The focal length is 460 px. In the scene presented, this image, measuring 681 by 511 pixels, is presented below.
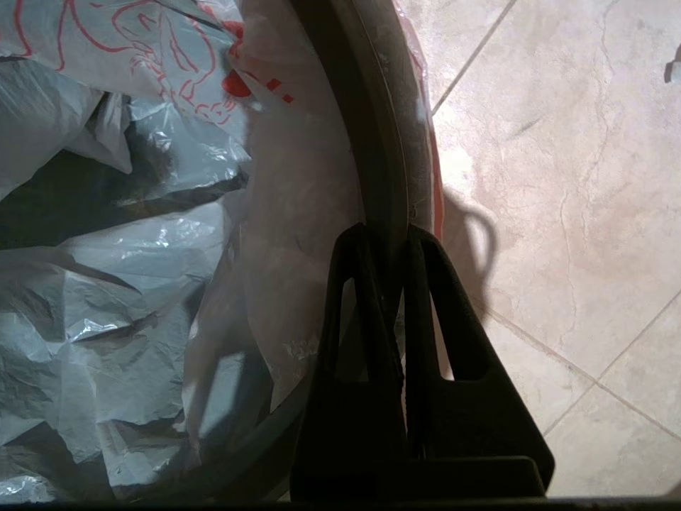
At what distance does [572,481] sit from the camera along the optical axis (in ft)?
1.68

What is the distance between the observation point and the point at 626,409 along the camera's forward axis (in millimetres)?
483

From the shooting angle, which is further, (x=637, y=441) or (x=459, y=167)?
(x=637, y=441)

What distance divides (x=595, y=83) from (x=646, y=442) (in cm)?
39.2

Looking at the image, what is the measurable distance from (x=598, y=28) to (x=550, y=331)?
10.83 inches

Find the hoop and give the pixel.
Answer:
[385,143]

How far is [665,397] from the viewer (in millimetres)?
480

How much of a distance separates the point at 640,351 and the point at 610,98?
25.7 cm

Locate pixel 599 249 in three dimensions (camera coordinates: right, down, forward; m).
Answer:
(0.246, -0.006, 0.428)

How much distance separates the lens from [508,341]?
17.98 inches

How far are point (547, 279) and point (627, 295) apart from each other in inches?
3.32

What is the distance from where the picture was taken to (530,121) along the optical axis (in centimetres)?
39.1

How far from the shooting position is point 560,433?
491 millimetres

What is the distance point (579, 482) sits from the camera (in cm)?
51.2

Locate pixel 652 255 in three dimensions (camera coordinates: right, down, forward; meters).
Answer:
(0.299, 0.000, 0.430)

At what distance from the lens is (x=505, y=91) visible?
0.38 m

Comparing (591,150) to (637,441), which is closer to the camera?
(591,150)
